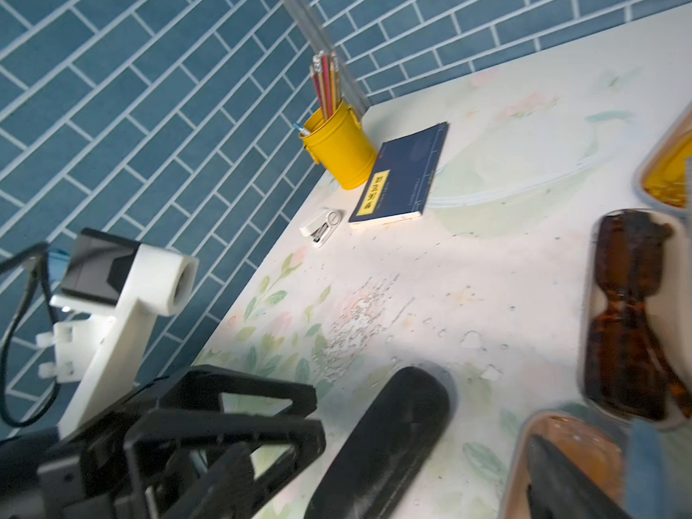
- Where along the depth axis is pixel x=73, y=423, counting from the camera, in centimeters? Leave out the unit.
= 15.8
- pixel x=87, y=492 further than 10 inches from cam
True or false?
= false
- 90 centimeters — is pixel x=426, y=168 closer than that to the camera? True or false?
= true
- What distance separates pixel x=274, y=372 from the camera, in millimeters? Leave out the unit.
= 456
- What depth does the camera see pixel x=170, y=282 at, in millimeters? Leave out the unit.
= 179
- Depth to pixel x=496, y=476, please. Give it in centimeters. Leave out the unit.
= 21.9
